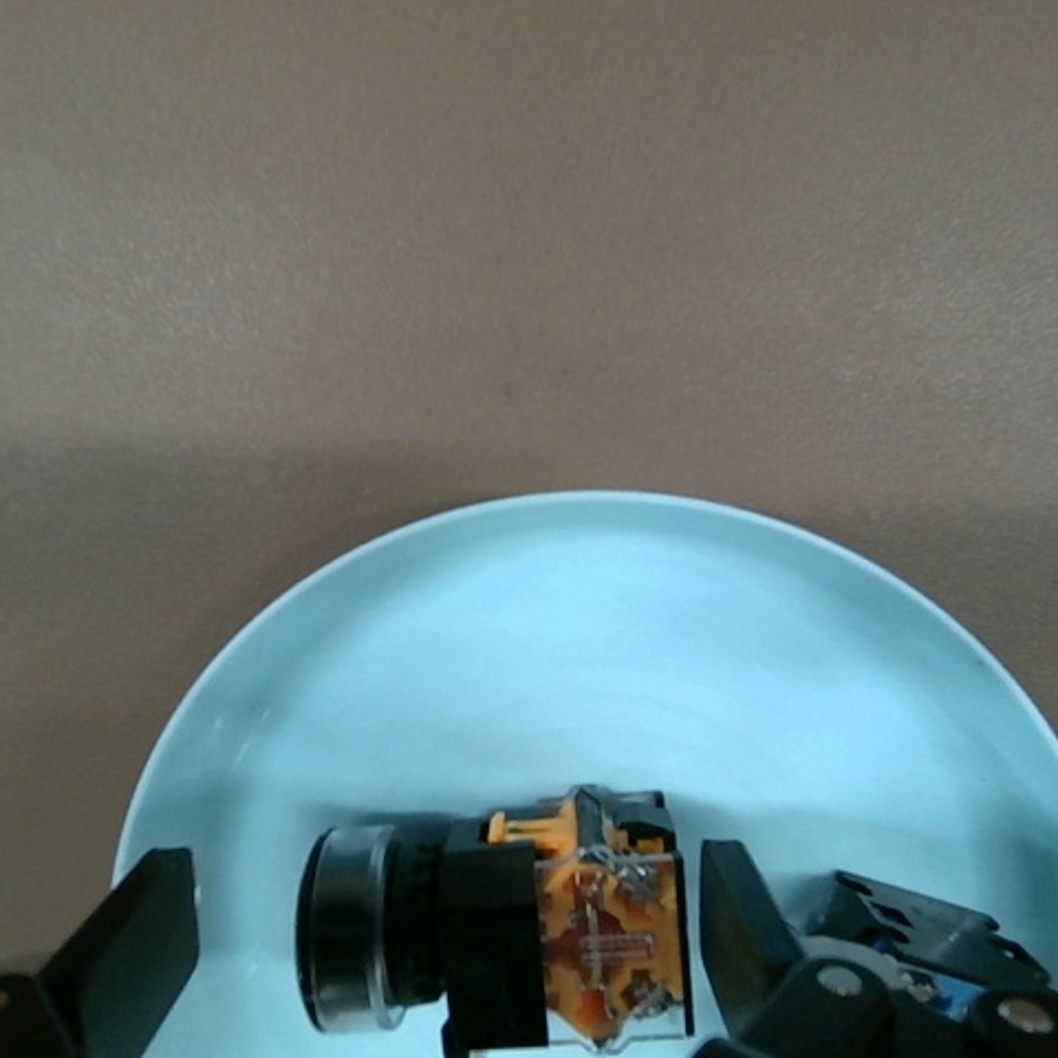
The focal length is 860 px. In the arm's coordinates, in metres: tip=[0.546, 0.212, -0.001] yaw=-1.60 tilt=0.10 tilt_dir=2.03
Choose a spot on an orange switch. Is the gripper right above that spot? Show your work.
Orange switch: at (556, 944)
Going straight down, the gripper lands at: (453, 861)
Offset right in the image ≈ 0.020 m
Offset up in the image ≈ -0.004 m
Image right, in the arm's axes = (cos(yaw), sin(yaw)) = (cos(-1.60), sin(-1.60)) = (-0.029, -1.000)
Image up, in the arm's axes = (-sin(yaw), cos(yaw)) = (1.000, -0.029)
Move = offset right × image right + offset up × image up = 0.020 × (-0.029, -1.000) + (-0.004) × (1.000, -0.029) = (-0.005, -0.020) m
Target = tip + move = (0.546, 0.212) + (-0.005, -0.020) = (0.541, 0.192) m
Length of the move = √((-0.005)² + (-0.020)²) = 0.021 m
Lined up (within 0.02 m)? 0.021 ≥ 0.02, so no
